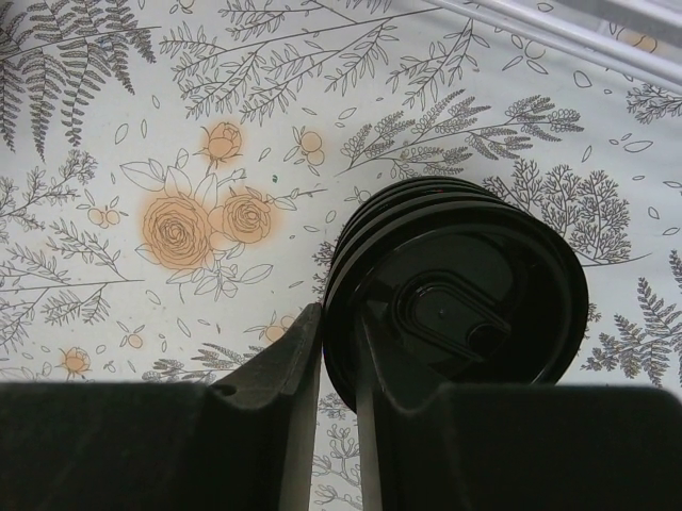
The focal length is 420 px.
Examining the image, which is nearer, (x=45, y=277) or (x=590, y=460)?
(x=590, y=460)

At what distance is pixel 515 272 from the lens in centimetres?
14.7

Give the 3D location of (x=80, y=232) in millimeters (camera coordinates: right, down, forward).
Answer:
(-148, -16, 236)

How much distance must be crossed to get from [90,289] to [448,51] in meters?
0.233

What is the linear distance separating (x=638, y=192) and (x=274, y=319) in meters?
0.190

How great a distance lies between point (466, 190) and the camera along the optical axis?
0.495ft

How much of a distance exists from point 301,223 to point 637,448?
7.58 inches

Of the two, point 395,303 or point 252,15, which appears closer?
point 395,303

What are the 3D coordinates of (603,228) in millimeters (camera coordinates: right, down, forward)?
(123, -15, 195)

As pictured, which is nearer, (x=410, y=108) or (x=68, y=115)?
(x=410, y=108)

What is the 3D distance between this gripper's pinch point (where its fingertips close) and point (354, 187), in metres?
0.080

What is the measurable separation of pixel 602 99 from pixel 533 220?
0.303 ft

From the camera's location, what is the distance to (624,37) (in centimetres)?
17.2

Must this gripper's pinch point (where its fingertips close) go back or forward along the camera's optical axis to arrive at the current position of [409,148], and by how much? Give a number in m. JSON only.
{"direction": "forward", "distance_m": 0.048}

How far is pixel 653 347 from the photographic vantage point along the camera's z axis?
20.8 centimetres

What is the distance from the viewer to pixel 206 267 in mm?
231

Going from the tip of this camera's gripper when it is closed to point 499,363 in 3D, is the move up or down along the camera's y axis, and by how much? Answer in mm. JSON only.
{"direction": "down", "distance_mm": 20}

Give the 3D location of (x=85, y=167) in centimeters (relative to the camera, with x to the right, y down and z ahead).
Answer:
(-13.8, -5.0, 22.4)

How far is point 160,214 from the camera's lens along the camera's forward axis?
0.740ft

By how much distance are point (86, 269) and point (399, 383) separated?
0.229 m

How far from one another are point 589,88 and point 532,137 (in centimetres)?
3.0

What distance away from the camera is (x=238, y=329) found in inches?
9.43

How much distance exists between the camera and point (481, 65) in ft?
0.600

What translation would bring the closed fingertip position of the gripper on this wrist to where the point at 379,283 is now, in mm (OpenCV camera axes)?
(14, -11, -6)

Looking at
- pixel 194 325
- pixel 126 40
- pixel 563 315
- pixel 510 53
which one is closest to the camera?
pixel 563 315

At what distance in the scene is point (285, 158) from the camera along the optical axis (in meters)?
0.207

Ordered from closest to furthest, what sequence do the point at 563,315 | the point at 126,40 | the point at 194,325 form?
the point at 563,315 < the point at 126,40 < the point at 194,325
